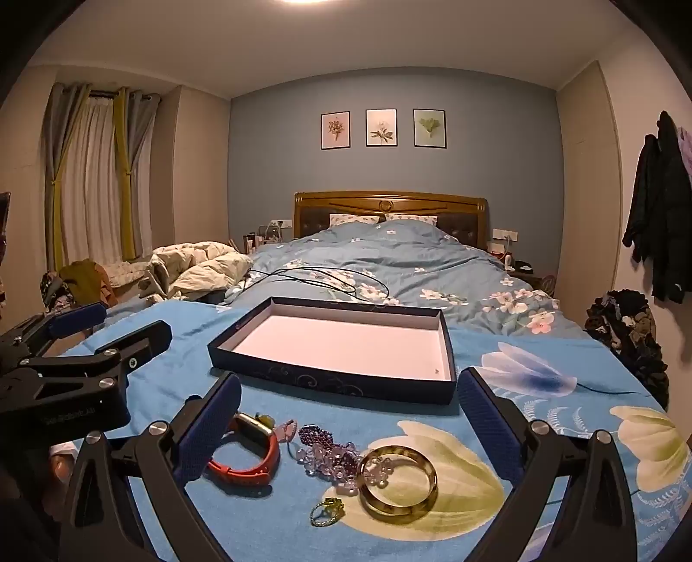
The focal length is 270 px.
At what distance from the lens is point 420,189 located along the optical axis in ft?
7.293

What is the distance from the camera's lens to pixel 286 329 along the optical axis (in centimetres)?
42.1

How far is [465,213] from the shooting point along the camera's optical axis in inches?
81.87

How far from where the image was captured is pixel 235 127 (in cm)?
247.4

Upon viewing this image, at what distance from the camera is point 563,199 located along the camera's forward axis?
179.4 cm

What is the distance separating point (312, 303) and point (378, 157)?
224.5 cm

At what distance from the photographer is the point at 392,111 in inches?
79.89

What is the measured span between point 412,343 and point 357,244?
1243 mm

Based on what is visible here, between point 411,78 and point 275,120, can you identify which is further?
point 275,120

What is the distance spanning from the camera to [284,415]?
24.1 centimetres

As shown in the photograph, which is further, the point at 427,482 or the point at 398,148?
the point at 398,148

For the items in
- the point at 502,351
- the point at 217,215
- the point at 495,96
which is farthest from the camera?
the point at 217,215

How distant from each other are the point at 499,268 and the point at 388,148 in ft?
5.432

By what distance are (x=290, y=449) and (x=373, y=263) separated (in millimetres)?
1077

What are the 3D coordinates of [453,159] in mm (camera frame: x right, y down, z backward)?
(956, -1272, -2039)

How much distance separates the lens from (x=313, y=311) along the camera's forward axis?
45.6cm

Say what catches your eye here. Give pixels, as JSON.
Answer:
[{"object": "ceiling lamp", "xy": [309, 0]}]

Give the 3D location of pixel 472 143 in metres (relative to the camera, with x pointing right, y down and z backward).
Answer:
(1.136, -1.426, -1.930)
